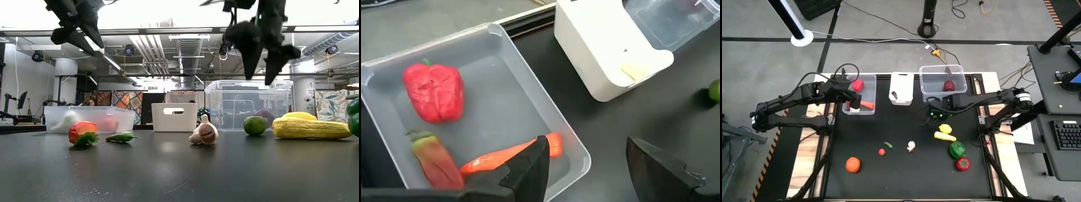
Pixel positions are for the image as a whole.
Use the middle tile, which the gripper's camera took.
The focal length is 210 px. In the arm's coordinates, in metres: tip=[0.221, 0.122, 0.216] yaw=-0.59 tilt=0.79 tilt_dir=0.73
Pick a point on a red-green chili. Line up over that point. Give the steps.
Red-green chili: at (432, 161)
Spot straight below the gripper: (539, 181)
Gap right in the picture: about -0.138 m
Gap up in the picture: about 0.017 m
Picture right, in the arm's axes = (cos(yaw), sin(yaw)) = (cos(-0.59), sin(-0.59)) = (0.831, -0.556)
Picture up, in the arm's axes = (-sin(yaw), cos(yaw)) = (0.556, 0.831)
Move = gap right * picture right + gap up * picture up = -0.138 * (0.831, -0.556) + 0.017 * (0.556, 0.831) = (-0.105, 0.091) m
New position = tip + move = (0.221, 0.122) + (-0.105, 0.091) = (0.116, 0.213) m
Distance to move = sqrt((-0.105)^2 + 0.091^2) = 0.139 m
Lined up already (within 0.02 m)? 0.139 >= 0.02, so no
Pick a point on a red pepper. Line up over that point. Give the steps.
Red pepper: at (433, 92)
Spot straight below the gripper: (539, 181)
Gap right in the picture: about -0.146 m
Gap up in the picture: about 0.098 m
Picture right, in the arm's axes = (cos(yaw), sin(yaw)) = (cos(-0.59), sin(-0.59)) = (0.831, -0.556)
Picture up, in the arm's axes = (-sin(yaw), cos(yaw)) = (0.556, 0.831)
Move = gap right * picture right + gap up * picture up = -0.146 * (0.831, -0.556) + 0.098 * (0.556, 0.831) = (-0.067, 0.163) m
New position = tip + move = (0.221, 0.122) + (-0.067, 0.163) = (0.154, 0.285) m
Distance to move = sqrt((-0.067)^2 + 0.163^2) = 0.176 m
Lined up already (within 0.02 m)? 0.176 >= 0.02, so no
